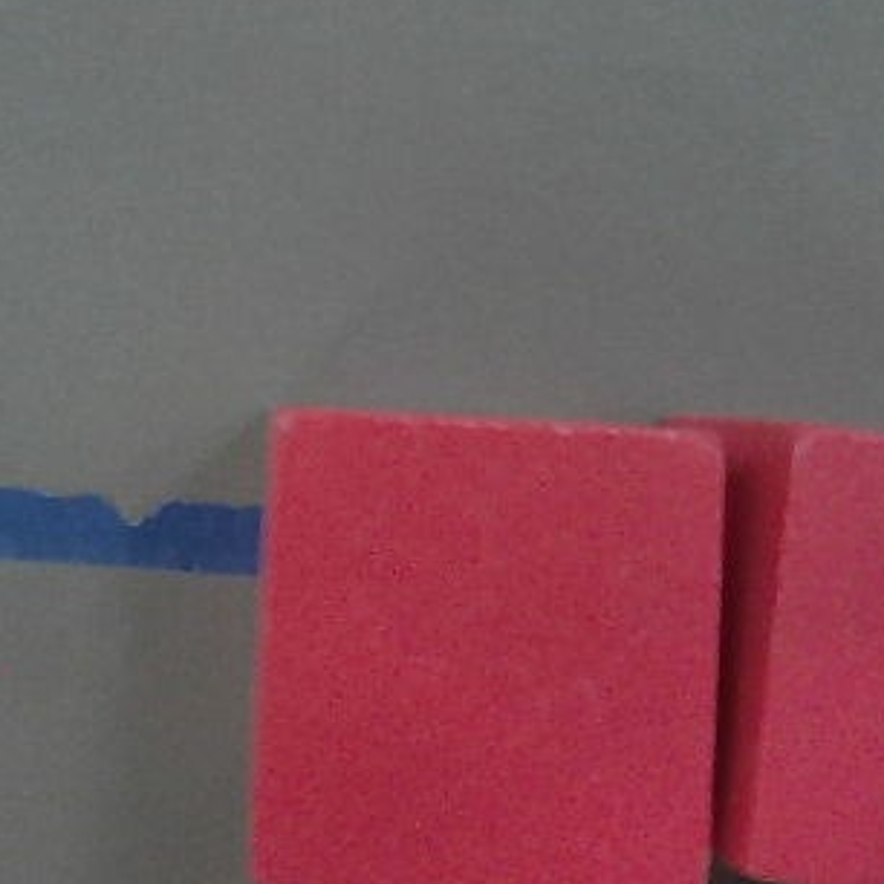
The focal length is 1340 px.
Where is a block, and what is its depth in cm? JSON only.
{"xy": [495, 590], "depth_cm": 14.8}
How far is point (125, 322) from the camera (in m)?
0.194
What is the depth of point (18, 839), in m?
0.188
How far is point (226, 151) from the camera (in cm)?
19.6
